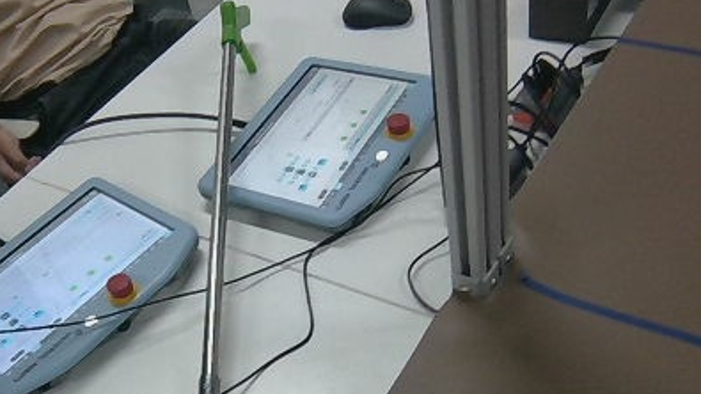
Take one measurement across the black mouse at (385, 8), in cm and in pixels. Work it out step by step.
Real span ≈ 9.9 cm
Endpoints: (345, 8), (410, 8)
Span in pixels = 410 - 345 = 65 px
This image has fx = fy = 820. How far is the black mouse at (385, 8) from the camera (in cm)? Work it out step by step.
Distance = focal length × real span / span in pixels = 820 × 9.9 / 65 = 124.9 cm
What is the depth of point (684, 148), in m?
0.801
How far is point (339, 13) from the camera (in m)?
1.300
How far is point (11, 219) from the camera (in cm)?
113.9
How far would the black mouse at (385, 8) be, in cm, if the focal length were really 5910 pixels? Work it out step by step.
Distance = focal length × real span / span in pixels = 5910 × 9.9 / 65 = 900.1 cm
